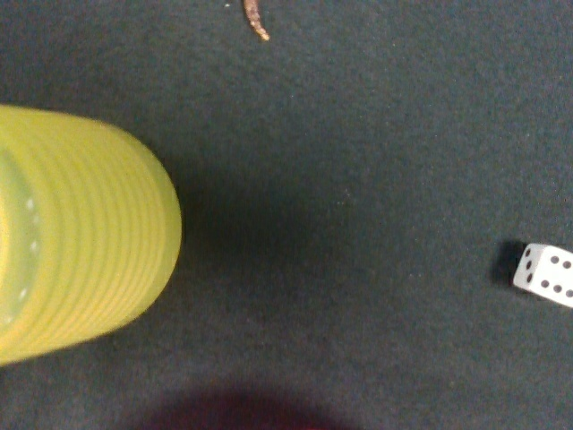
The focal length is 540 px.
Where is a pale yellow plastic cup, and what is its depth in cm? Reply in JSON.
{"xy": [90, 212], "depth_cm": 12.8}
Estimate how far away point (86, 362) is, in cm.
18.8
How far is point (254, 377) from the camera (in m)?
0.188
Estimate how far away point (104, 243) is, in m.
0.133
